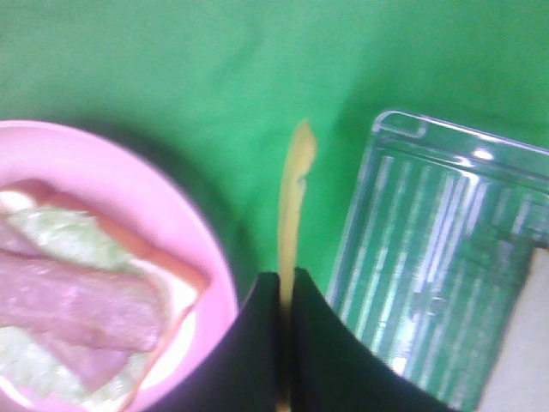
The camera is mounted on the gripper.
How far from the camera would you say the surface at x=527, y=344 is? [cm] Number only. 22.3
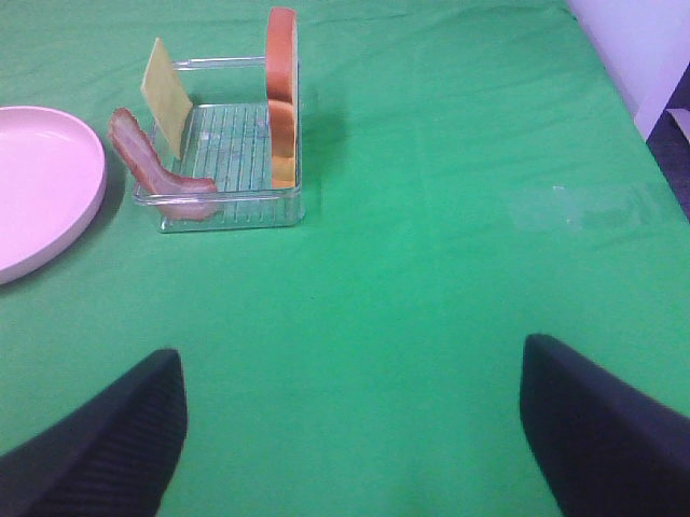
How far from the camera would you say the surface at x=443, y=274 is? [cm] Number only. 42.4
